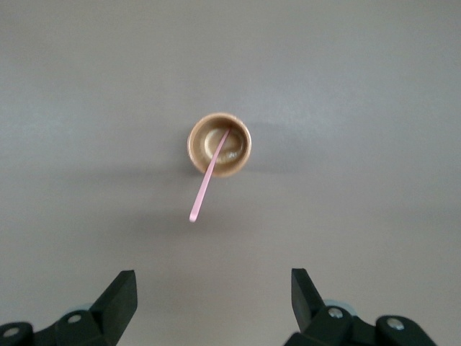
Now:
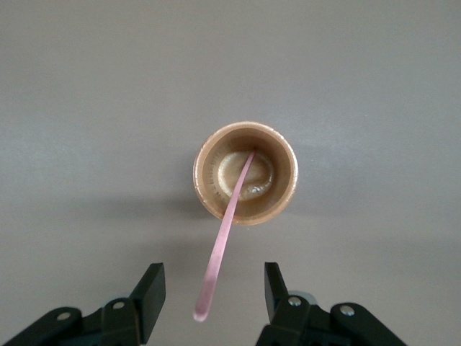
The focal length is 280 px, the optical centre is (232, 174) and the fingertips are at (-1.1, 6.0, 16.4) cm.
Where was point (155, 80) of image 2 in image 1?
[154, 73]
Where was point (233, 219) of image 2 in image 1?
[212, 173]
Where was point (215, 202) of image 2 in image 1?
[202, 164]
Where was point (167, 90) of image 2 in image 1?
[164, 81]
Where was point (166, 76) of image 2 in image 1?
[163, 69]
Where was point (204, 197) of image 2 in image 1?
[194, 160]
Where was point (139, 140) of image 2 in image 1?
[144, 120]
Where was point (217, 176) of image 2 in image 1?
[203, 146]
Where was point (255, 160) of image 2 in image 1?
[230, 134]
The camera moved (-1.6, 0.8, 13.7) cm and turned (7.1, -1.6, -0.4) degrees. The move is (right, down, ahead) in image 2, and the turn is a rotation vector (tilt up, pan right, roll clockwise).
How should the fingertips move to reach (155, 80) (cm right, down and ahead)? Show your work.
Same point in image 1: (154, 73)
Lens distortion: small
Without the rotation = (154, 73) rotated by (-7.1, 1.6, 0.4) degrees = (166, 111)
Parallax in y = 111 - 80 = 31 px
Pixels from centre = 111 - 174 = -63 px
Depth = (focal length · move down - pixels from centre · move ahead) / parallax = (280 · 0.8 - (-63) · 13.7) / 31 = (224 - (-863.1)) / 31 = 1087.1 / 31 = 35.1 cm
Right of the camera = (x - centre x) · depth / focal length = (155 - 232) · 35.1 / 280 = -9.7 cm
Down from the camera = (y - centre y) · depth / focal length = (80 - 174) · 35.1 / 280 = -11.8 cm
Offset = (right, down, depth) - fingertips = (-9.7, -11.8, 35.1) - (-1.1, 6.0, 16.4) = (-8.6, -17.8, 18.7) cm
Would the fingertips close on that exact spot? no
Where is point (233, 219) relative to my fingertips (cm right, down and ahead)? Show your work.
Same point in image 1: (212, 173)
Lens distortion: small, but the shift is too small to rely on once the turn is undone
Depth ≈ 22.3 cm
Right of the camera = (x - centre x) · depth / focal length = (233 - 232) · 22.3 / 280 = 0.1 cm
Down from the camera = (y - centre y) · depth / focal length = (219 - 174) · 22.3 / 280 = 3.6 cm
Offset = (right, down, depth) - fingertips = (0.1, 3.6, 22.3) - (-1.1, 6.0, 16.4) = (1.2, -2.4, 5.9) cm
Would the fingertips close on that exact spot? no
